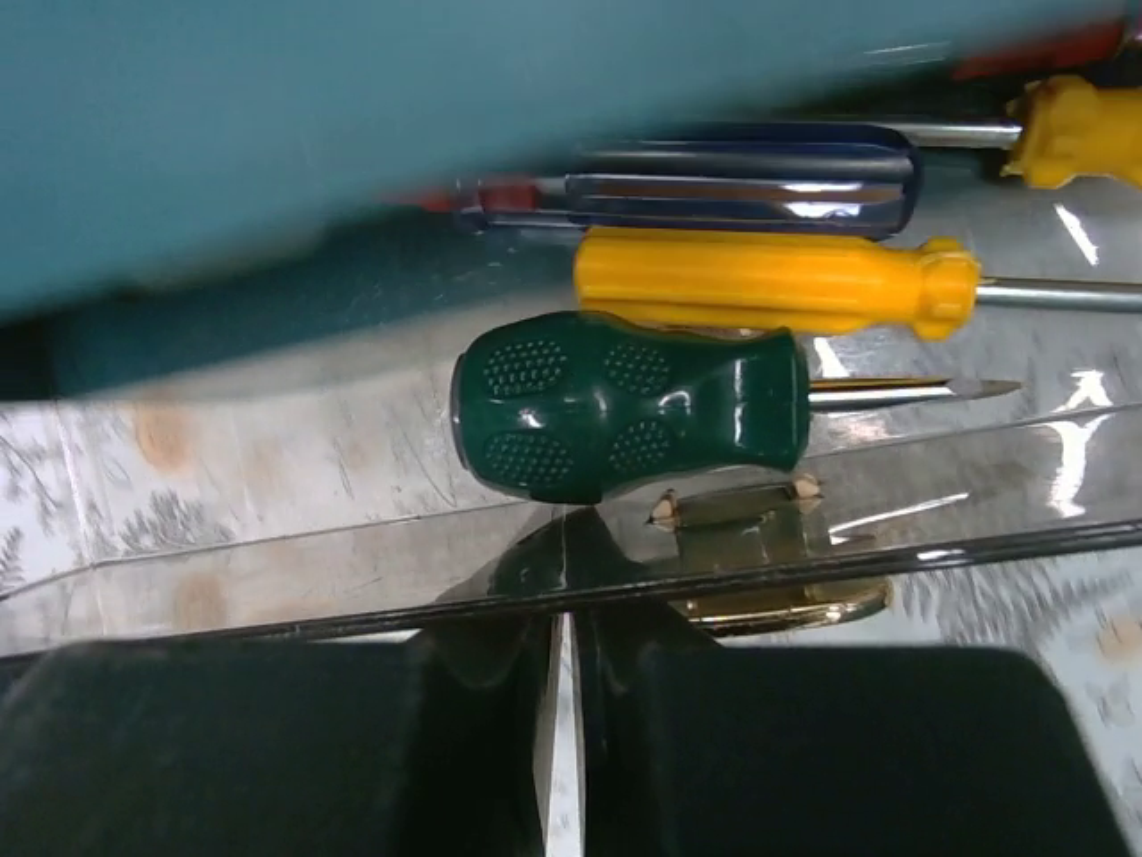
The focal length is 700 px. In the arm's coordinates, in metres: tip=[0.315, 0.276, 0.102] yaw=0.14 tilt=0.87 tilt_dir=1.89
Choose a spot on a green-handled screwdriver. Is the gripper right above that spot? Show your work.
Green-handled screwdriver: pixel (577, 406)
Going straight down, the gripper lands at: (623, 488)
Error right in the image ≈ 0.010 m (measured parallel to the ground, though from here the point appears left of the landing spot)
Error up in the image ≈ 0.025 m
Image right, in the arm's axes = (cos(yaw), sin(yaw)) = (cos(0.14), sin(0.14)) = (0.990, 0.140)
Image up, in the arm's axes = (-sin(yaw), cos(yaw)) = (-0.140, 0.990)
Move = error right × image right + error up × image up = 0.010 × (0.990, 0.140) + 0.025 × (-0.140, 0.990) = (0.006, 0.026) m
Target = tip + move = (0.315, 0.276) + (0.006, 0.026) = (0.321, 0.302) m
Length of the move = √(0.006² + 0.026²) = 0.027 m
Lined up (within 0.02 m)? 0.027 ≥ 0.02, so no
